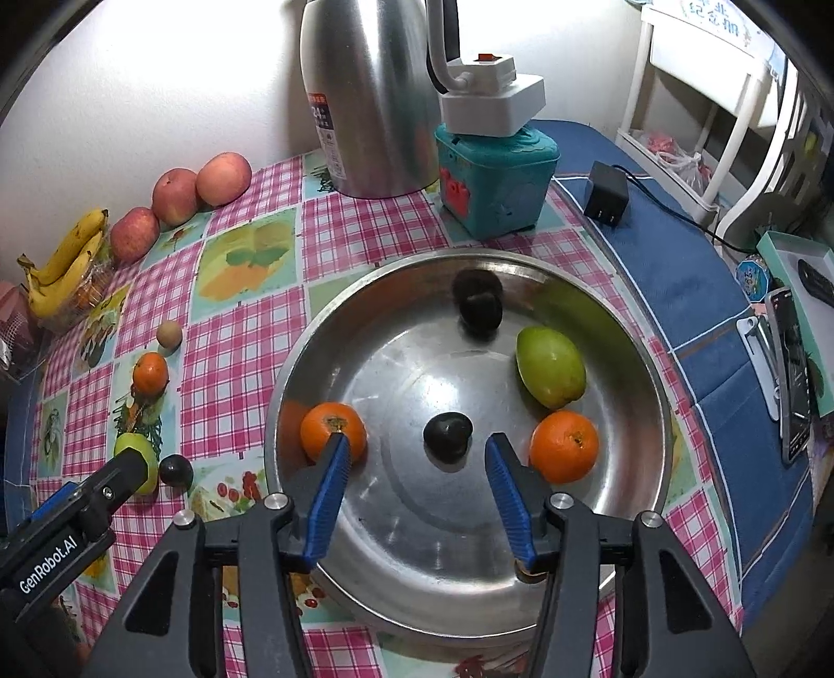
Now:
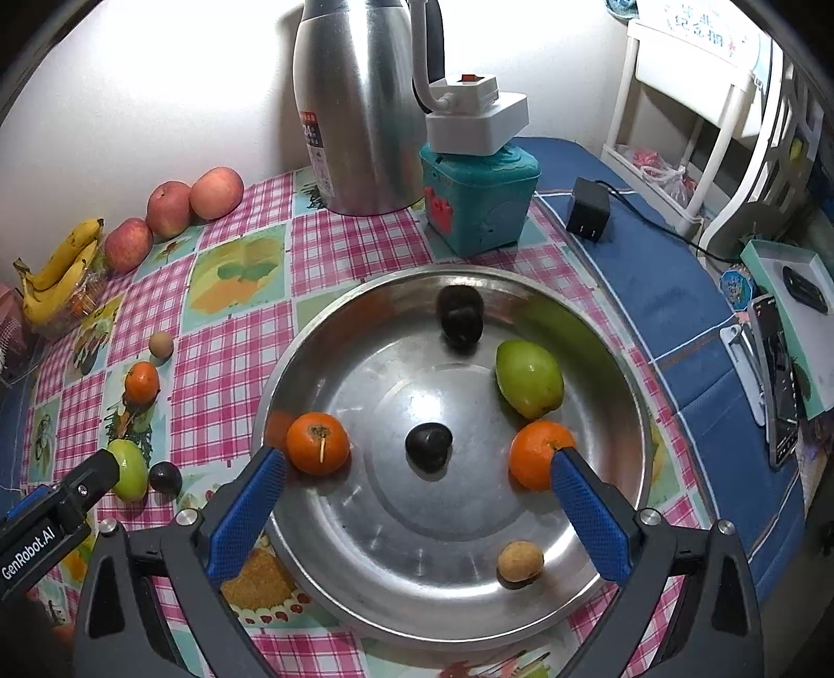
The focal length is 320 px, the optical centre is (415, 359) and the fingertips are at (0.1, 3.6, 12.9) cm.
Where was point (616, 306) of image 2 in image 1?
[635, 293]
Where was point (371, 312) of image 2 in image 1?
[387, 298]
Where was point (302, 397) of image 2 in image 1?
[316, 386]
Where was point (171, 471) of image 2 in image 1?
[182, 464]
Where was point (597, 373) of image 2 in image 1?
[617, 361]
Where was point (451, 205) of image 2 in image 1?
[467, 187]
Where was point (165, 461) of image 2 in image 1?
[175, 454]
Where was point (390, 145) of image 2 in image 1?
[403, 127]
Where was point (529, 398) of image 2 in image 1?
[550, 388]
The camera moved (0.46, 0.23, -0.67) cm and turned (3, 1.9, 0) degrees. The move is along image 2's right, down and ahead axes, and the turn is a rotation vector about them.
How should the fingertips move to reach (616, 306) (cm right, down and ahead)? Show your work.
Same point in image 1: (635, 293)
Lens distortion: too large to triangulate
Estimated depth ~ 23.5 cm
Right of the camera ~ 17.3 cm
Down from the camera ~ -4.5 cm
Offset = (right, down, depth) - fingertips = (17.3, -4.5, 23.5) - (0.1, 3.6, 12.9) = (17.2, -8.1, 10.6) cm
Between the fingers? no
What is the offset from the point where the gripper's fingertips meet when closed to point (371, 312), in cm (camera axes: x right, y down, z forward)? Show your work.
Same point in image 1: (387, 298)
Lens distortion: small
With the camera's turn undone = (387, 298) rotated by (-3, -1.9, 0) degrees = (377, 315)
Disparity in x = 377 - 371 = 6 px, too small to triangulate
Estimated depth ~ 21.3 cm
Right of the camera = (x - centre x) * depth / focal length = (371 - 415) * 21.3 / 320 = -2.9 cm
Down from the camera = (y - centre y) * depth / focal length = (312 - 359) * 21.3 / 320 = -3.1 cm
Offset = (right, down, depth) - fingertips = (-2.9, -3.1, 21.3) - (0.1, 3.6, 12.9) = (-3.0, -6.7, 8.4) cm
Between the fingers? no
